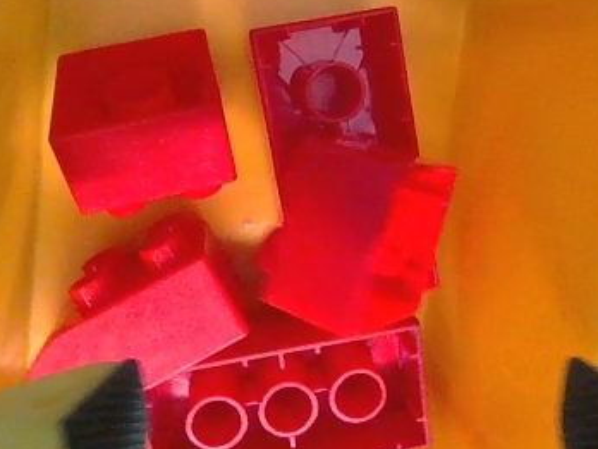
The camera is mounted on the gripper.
Input: how far is pixel (335, 315) from pixel (30, 327) in real life
A rough figure will do. Answer in a sentence.
Output: Taking depth into account, pixel (30, 327) and pixel (335, 315) are 8 centimeters apart.
Input: Measure pixel (193, 162) to pixel (597, 226), straight line. A rough figure will do. Answer in a sentence.
Output: The segment joining pixel (193, 162) and pixel (597, 226) has a length of 7 centimeters.
Input: Quick one: depth of pixel (117, 444)? A rough figure will do. Answer in a sentence.
Output: Pixel (117, 444) has a depth from the camera of 9 centimeters.
Input: Say how far pixel (6, 439) is from pixel (117, 444). A rough figure will do. Answer in a sentence.
Output: Going straight from pixel (6, 439) to pixel (117, 444) covers 2 centimeters.
Input: Which is farther away in this picture, pixel (30, 327) or pixel (335, 315)? Answer in a sentence.
Output: Comparing how far pixel (30, 327) and pixel (335, 315) are from the camera, the farther is pixel (30, 327).
Input: camera to pixel (76, 162) distance pls
A rough figure will do. Answer in a sentence.
Output: The range from the camera to pixel (76, 162) is 13 centimeters.
Input: Estimate how far from the lens pixel (193, 162) is. A rough figure will do. Answer in a sentence.
Output: From where the picture was taken, pixel (193, 162) is about 13 centimeters away.
